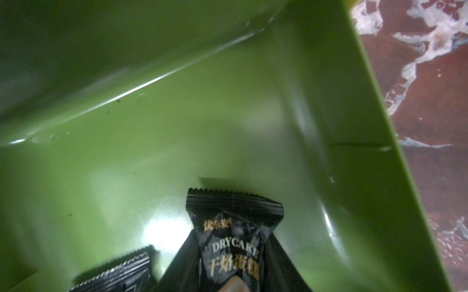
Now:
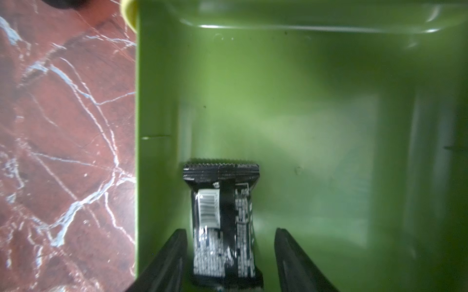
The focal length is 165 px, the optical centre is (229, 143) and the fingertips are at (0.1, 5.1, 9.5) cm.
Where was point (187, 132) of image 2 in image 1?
[62, 252]
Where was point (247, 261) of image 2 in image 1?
out of view
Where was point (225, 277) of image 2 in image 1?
out of view
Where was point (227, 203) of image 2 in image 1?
out of view
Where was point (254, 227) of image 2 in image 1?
out of view
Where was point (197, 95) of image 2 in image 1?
[56, 207]
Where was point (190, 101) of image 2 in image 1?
[51, 216]
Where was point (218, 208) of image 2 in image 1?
out of view
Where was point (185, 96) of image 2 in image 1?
[44, 215]
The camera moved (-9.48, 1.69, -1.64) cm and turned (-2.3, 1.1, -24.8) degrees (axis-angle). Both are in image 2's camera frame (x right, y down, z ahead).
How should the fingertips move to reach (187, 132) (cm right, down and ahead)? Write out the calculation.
Same point in image 1: (62, 252)
Lens distortion: small
Corrected for the turn = (62, 252) rotated by (2.3, -1.1, 24.8) degrees = (29, 165)
Shift in x = 29 - 187 = -158 px
Pixels from centre = 29 - 229 = -200 px
Depth = (focal length × move right - pixels from centre × move ahead) / shift = (165 × (-9.48) - (-200) × (-1.64)) / (-158) = (-1564.2 - 328) / (-158) = -1892.2 / (-158) = 12.0 cm
Right of the camera = (x - centre x) × depth / focal length = (187 - 229) × 12.0 / 165 = -3.1 cm
Down from the camera = (y - centre y) × depth / focal length = (132 - 143) × 12.0 / 165 = -0.8 cm
From the fingertips = (right, down, depth) - fingertips = (-3.1, -0.8, 12.0) - (0.1, 5.1, 9.5) = (-3.2, -5.9, 2.5) cm
Would closing now pinch that exact spot? no
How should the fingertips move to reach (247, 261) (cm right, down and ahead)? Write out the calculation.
Same point in image 1: out of view, so can't triangulate
Estimated depth ≈ 11.5 cm
Right of the camera ≈ 1.2 cm
Down from the camera ≈ 7.7 cm
From the fingertips = (right, down, depth) - fingertips = (1.2, 7.7, 11.5) - (0.1, 5.1, 9.5) = (1.1, 2.6, 2.0) cm
Would closing now pinch that exact spot? no
